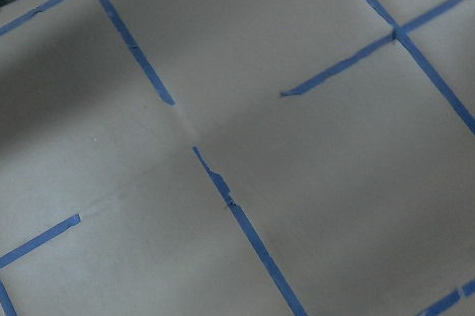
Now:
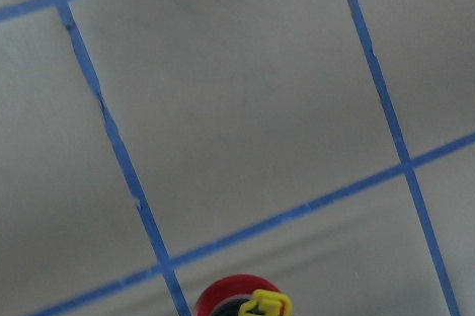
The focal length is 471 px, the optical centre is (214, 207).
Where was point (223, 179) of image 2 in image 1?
out of view
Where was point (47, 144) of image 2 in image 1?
out of view
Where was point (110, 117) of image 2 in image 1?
out of view
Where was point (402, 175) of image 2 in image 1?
out of view
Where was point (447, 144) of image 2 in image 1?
out of view
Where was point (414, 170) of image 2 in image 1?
out of view
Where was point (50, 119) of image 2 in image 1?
out of view
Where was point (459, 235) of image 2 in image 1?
out of view
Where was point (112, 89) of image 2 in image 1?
out of view
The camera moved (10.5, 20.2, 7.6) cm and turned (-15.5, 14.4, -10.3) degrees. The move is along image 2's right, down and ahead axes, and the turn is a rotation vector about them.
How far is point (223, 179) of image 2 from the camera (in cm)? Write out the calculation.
Same point in image 1: out of view, so can't triangulate
Depth ≈ 40.3 cm
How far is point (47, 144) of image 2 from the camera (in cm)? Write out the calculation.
Same point in image 1: out of view, so can't triangulate
Depth ≈ 37.7 cm
